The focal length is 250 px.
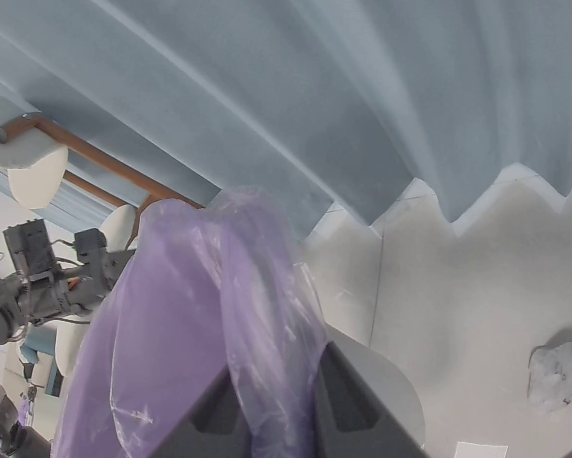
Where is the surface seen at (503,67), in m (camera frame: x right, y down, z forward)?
(0.277, -0.197, 0.218)

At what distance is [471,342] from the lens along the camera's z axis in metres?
0.34

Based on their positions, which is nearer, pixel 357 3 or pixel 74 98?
pixel 357 3

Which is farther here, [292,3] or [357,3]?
[292,3]

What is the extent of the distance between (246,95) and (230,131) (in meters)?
0.15

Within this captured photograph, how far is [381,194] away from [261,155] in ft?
0.83

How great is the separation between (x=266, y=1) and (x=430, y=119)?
23.7cm

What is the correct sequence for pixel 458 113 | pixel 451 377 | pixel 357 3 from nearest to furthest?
pixel 357 3, pixel 458 113, pixel 451 377

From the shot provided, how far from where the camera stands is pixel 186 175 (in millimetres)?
601

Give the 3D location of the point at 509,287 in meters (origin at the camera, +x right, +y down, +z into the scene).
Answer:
(0.360, 0.103, 0.326)

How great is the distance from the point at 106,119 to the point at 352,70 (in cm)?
49.5

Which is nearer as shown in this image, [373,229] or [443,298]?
[443,298]

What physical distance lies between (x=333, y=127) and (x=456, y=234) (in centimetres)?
30.9

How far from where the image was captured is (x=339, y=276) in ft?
1.91

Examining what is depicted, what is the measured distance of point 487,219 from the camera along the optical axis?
1.286 ft

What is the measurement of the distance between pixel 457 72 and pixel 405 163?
245 mm

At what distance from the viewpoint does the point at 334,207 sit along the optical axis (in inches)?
25.98

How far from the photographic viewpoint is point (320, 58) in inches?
11.60

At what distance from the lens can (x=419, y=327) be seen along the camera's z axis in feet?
1.34

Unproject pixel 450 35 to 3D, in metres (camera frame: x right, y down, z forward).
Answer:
(0.171, -0.195, 0.187)

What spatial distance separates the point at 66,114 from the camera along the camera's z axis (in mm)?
395

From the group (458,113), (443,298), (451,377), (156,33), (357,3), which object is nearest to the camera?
(357,3)

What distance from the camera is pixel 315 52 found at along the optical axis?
0.29 m
